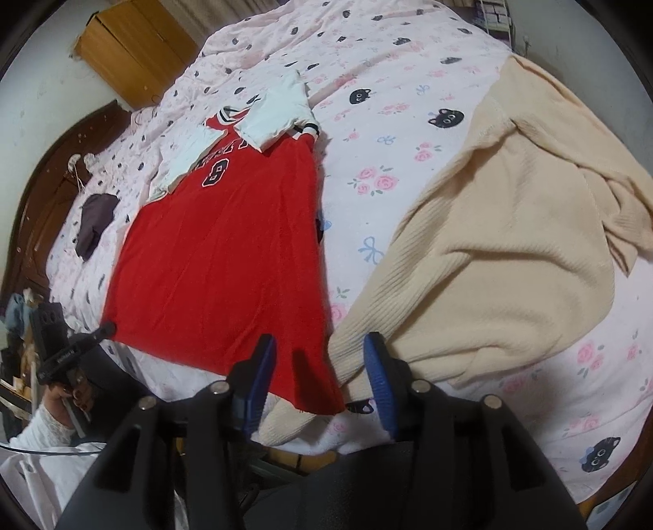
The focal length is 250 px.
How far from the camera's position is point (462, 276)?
114 millimetres

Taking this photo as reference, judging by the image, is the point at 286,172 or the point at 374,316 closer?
the point at 374,316

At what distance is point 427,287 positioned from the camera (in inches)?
4.64

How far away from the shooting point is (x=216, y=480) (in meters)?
0.04

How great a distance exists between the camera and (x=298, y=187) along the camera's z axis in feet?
0.60

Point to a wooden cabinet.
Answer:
(135, 49)

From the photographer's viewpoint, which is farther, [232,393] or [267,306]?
[267,306]

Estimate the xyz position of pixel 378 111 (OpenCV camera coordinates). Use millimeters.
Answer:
(57, -159, 202)

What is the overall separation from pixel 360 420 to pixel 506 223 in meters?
0.14

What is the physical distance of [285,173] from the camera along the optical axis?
0.21 metres

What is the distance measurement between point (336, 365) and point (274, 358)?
0.04m

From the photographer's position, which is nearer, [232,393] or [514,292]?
[232,393]

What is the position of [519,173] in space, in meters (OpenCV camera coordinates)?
(0.117, -0.060, 0.104)

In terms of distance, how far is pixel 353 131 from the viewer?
0.20m

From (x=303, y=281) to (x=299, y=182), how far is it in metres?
0.08

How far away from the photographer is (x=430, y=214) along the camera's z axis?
0.420 ft

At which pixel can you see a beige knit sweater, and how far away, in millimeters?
(510, 253), 101 millimeters

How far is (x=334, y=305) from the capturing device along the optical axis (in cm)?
14.5

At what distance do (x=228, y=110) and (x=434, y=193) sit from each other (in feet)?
1.48

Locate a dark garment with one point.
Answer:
[94,224]
